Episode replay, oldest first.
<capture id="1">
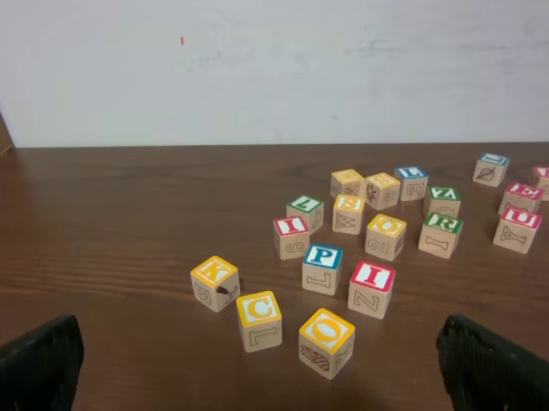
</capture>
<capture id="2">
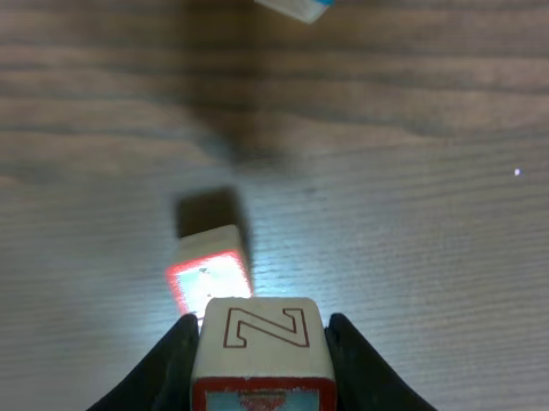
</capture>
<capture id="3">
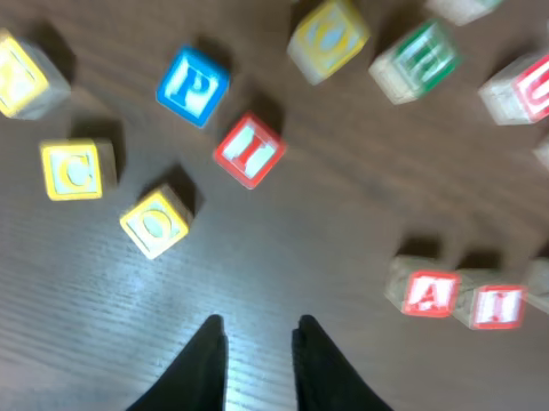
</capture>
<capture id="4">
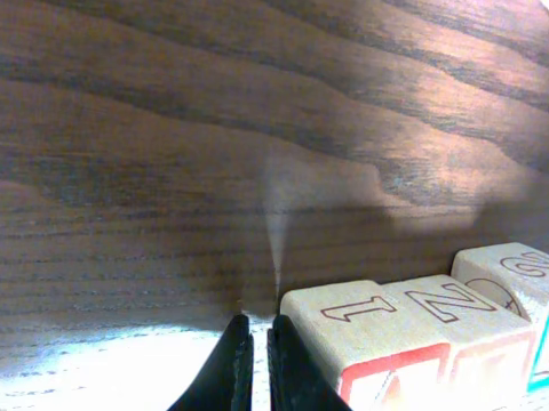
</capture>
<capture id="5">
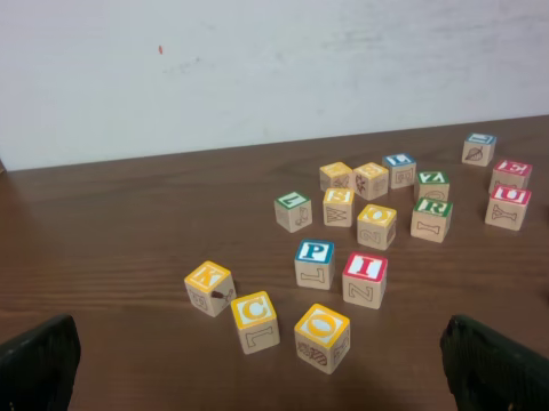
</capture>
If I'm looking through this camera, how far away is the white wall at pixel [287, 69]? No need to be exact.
The camera is 22 inches from the white wall at pixel [287, 69].
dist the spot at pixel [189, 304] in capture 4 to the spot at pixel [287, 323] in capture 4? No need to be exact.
Just about 1 inch.
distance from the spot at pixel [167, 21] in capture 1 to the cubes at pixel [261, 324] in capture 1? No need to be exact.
I'd say 18 inches.
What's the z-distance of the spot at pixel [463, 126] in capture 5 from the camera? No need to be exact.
About 23 inches.
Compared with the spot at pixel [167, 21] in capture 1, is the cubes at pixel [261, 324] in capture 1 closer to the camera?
Yes.
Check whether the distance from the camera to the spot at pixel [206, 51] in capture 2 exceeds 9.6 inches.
No.
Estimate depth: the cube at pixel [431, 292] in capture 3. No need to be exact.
Estimated at 9 inches.
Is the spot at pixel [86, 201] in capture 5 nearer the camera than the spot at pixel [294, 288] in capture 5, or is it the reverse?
The closer one is the spot at pixel [294, 288] in capture 5.
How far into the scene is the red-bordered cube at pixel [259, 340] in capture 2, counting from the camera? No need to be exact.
Roughly 3 inches from the viewpoint.
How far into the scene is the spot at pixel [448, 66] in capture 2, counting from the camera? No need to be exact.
6 inches.
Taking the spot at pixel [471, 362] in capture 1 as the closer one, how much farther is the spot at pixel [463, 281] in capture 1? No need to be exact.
About 10 inches.
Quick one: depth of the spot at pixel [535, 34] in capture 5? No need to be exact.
The spot at pixel [535, 34] in capture 5 sits about 21 inches away.
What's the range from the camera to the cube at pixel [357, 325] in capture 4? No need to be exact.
3 inches from the camera.
